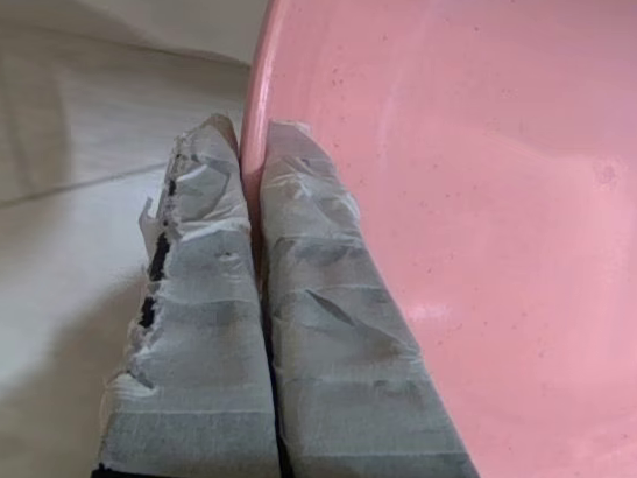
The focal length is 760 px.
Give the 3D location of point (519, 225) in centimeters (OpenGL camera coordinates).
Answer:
(4.5, 0.3, -18.6)

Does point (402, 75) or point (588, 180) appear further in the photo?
point (588, 180)

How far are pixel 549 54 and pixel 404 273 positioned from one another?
60 millimetres

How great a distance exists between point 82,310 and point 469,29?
52.5 cm

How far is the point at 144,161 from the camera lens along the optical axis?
630 millimetres

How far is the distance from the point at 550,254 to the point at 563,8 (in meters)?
0.06

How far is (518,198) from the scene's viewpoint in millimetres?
185

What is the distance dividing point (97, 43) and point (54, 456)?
1.159 ft

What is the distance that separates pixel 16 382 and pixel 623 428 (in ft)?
1.75

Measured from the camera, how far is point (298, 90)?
5.79 inches

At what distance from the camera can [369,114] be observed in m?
0.16

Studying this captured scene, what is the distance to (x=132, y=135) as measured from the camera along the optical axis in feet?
2.05

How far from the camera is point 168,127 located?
0.63 meters

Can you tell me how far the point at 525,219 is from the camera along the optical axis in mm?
186

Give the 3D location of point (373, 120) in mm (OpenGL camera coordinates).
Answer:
(11, 25, -162)

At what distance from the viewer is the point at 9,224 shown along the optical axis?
0.60m

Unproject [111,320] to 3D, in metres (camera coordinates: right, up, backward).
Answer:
(-0.177, -0.070, -0.635)

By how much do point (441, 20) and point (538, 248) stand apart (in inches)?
2.32

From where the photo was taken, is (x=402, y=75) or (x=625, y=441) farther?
(x=625, y=441)

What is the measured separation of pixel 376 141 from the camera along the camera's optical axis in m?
0.16
